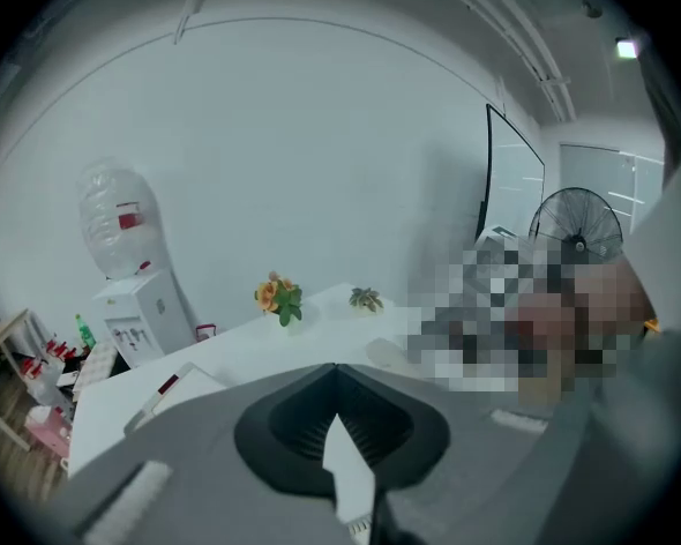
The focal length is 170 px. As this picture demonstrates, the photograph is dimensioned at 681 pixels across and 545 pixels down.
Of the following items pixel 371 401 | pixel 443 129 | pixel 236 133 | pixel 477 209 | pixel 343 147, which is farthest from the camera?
pixel 477 209

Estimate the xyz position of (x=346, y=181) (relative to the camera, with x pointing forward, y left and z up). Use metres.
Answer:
(0.797, -0.033, 0.443)

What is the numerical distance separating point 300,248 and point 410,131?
2.942ft

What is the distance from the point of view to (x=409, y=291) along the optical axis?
3.918ft

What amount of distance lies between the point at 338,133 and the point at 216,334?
115.4 centimetres

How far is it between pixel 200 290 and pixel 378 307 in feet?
2.808

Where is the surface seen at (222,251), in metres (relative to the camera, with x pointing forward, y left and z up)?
(0.715, 0.553, 0.104)

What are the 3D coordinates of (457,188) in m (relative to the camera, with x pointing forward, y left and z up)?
(1.029, -0.819, 0.586)

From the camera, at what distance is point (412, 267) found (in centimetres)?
112.4

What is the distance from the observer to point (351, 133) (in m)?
0.713

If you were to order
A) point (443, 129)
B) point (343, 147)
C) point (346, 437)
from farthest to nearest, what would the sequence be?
1. point (443, 129)
2. point (343, 147)
3. point (346, 437)

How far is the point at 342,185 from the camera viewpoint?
2.611 feet

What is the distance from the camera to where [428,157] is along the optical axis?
0.878 m

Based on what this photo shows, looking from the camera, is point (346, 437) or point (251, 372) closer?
point (346, 437)

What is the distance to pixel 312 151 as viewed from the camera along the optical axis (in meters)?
0.696

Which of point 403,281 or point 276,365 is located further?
point 403,281

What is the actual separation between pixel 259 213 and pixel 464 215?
4.522ft

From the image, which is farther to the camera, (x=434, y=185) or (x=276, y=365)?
(x=434, y=185)

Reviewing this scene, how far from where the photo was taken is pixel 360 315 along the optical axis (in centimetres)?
48.1

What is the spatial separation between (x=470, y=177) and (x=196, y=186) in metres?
1.675

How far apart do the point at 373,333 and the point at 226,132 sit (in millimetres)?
953

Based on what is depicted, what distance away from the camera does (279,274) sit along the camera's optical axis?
33.26 inches

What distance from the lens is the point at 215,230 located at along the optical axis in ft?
2.214
